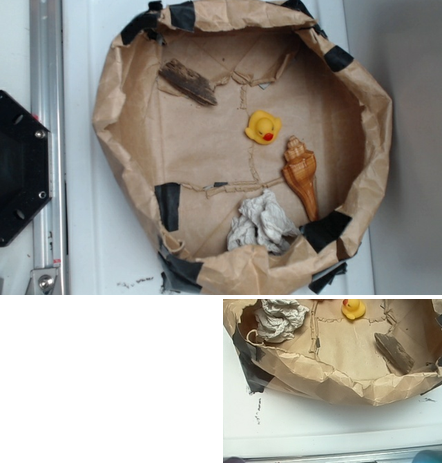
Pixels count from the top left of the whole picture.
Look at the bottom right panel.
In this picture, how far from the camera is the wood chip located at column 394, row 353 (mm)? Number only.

273

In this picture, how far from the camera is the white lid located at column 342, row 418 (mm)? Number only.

299

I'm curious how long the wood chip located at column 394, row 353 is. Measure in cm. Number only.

6.7

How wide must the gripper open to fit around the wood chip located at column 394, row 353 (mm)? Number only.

25

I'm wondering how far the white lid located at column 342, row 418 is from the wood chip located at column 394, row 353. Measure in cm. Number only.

11.4

